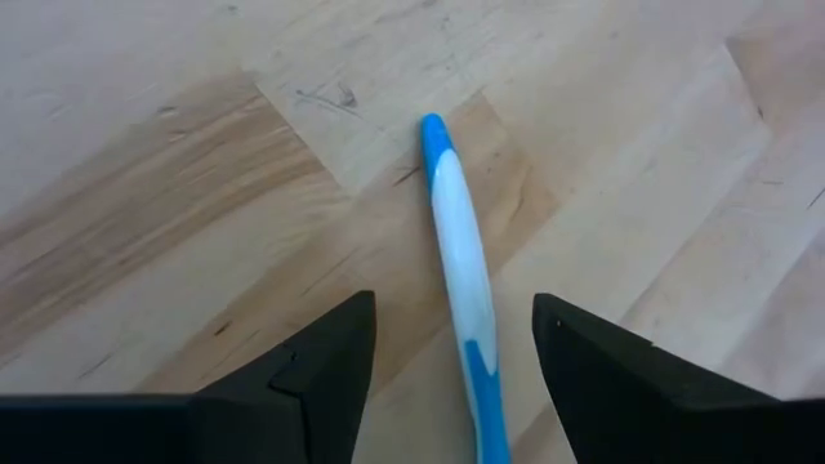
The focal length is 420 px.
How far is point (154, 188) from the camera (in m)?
0.093
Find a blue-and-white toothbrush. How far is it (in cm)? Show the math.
Location: (456, 226)
Edge pixels: (448, 292), (489, 284)
Span in the image = sqrt((489 - 448)^2 + (292 - 284)^2) = 42 px
True span: about 1.1 cm
Depth = focal length * true span / span in the image = 420 * 1.1 / 42 = 11.0 cm
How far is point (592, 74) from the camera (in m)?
0.130
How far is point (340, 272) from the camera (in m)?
0.108
